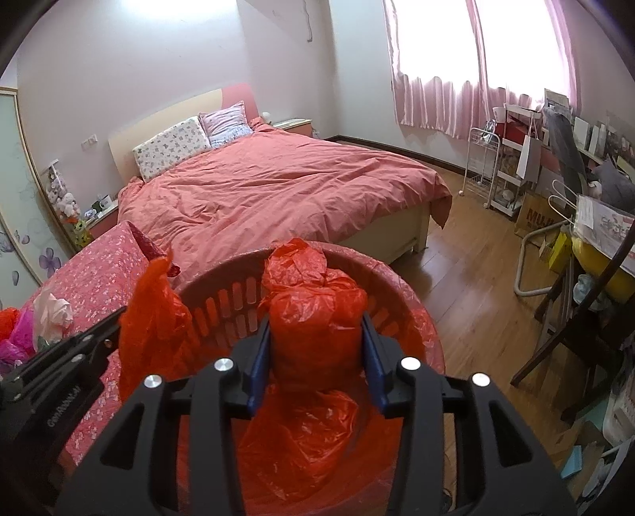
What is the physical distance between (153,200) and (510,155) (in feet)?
7.937

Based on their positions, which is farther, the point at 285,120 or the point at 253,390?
the point at 285,120

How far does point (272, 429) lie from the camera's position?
3.50 inches

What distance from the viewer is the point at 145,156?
159.3 cm

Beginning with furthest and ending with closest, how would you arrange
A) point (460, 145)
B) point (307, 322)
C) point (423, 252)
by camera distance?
point (460, 145)
point (423, 252)
point (307, 322)

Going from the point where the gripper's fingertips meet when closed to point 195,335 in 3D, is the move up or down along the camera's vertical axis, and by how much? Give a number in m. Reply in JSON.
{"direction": "down", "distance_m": 0.055}

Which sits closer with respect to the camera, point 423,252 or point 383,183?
point 383,183

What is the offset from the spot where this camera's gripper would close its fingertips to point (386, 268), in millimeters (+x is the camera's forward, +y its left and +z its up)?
(94, -65, 28)

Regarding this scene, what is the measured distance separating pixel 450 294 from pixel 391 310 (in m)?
0.991

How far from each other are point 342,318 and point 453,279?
3.927 feet

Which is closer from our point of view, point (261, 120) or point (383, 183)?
point (383, 183)

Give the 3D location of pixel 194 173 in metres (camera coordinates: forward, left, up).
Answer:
(1.479, 0.852, 0.607)

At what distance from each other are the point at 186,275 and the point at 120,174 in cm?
194.2

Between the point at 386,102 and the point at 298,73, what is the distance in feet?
3.553

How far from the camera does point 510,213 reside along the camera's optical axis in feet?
4.305

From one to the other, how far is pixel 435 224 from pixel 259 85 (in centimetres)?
224.9

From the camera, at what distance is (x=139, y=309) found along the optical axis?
4.05 inches

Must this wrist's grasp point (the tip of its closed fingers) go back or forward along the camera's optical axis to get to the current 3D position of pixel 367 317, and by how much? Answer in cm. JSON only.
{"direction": "back", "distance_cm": 2.2}

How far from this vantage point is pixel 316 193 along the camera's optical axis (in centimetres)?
87.0

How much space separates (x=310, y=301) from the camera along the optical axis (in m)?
0.099

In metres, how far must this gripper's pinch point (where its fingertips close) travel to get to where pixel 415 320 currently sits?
0.094

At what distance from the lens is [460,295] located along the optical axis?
1.005 meters

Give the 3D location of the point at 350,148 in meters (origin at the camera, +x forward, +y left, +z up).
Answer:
(1.270, -0.192, 0.632)

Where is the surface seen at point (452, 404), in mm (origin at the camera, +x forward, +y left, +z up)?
(61, -45, -48)

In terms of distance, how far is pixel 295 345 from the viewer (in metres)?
0.094

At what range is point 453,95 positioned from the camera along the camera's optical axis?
1.470 metres

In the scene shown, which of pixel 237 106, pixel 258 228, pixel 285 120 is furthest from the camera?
pixel 285 120
